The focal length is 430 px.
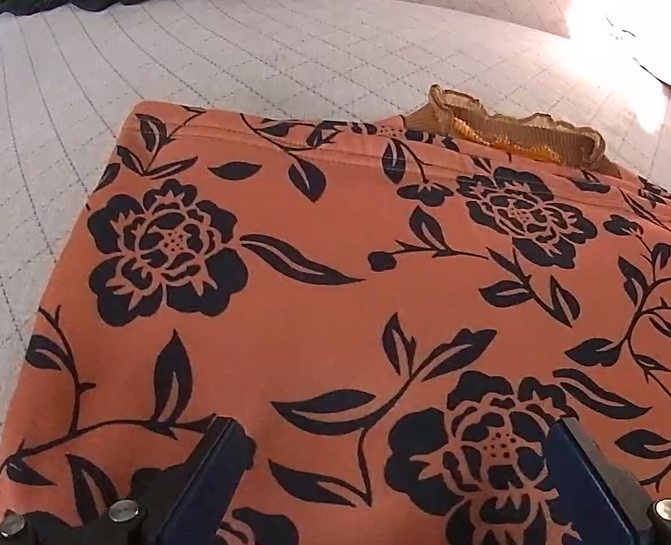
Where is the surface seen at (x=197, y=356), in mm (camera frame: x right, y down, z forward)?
(-49, 29, 145)

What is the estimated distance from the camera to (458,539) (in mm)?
110

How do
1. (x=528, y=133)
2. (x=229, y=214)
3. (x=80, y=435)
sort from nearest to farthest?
(x=80, y=435) → (x=229, y=214) → (x=528, y=133)

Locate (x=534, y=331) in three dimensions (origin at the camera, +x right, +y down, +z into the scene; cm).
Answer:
(8.0, 2.3, 16.0)

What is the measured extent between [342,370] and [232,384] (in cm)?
3.8

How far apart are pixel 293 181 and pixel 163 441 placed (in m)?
0.131

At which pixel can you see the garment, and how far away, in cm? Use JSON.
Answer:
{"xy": [395, 358], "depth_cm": 14.9}

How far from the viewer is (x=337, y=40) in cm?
36.4

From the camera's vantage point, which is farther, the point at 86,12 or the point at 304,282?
the point at 86,12

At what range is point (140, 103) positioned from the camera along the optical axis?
0.215 meters

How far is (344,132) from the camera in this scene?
0.227m

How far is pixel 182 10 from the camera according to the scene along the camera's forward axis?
1.292ft

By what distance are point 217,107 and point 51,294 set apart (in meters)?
0.185

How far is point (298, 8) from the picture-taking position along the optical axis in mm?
422

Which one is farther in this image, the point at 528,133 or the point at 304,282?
the point at 528,133

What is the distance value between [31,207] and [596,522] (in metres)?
0.300

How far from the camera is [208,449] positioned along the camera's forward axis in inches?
3.79

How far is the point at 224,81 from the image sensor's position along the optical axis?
11.97 inches
